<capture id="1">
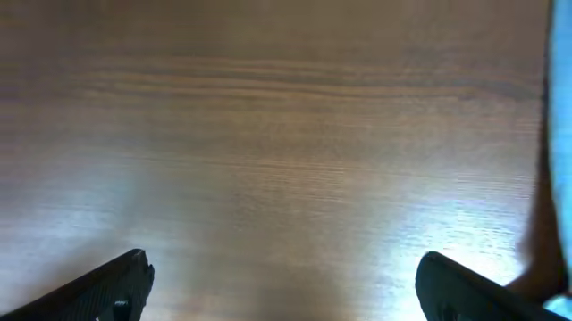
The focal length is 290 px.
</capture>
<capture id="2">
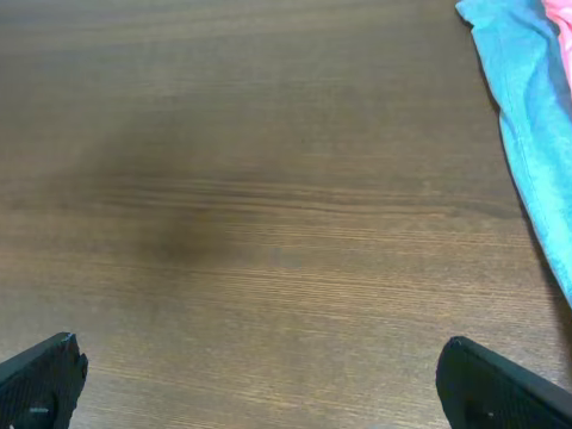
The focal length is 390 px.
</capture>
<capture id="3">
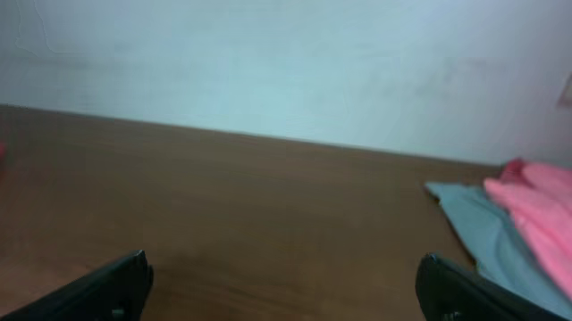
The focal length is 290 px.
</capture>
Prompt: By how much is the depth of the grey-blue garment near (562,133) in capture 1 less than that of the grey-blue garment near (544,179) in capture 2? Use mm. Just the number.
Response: 113

